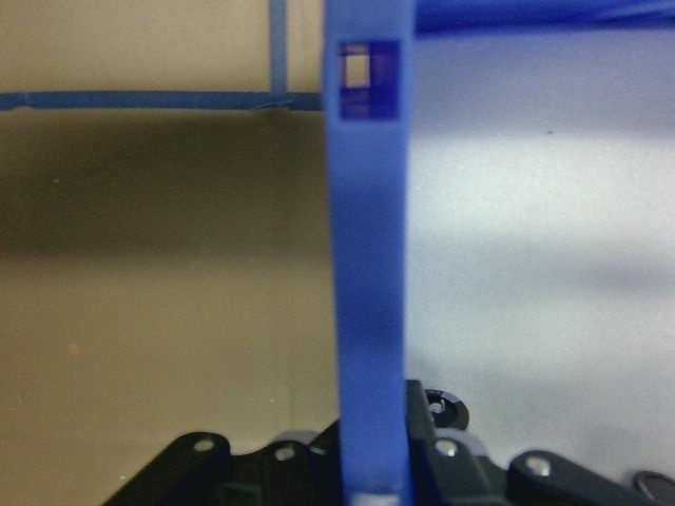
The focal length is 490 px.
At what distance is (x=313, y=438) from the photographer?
122 mm

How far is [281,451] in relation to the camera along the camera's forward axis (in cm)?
11.0

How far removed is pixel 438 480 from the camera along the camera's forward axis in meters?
0.10
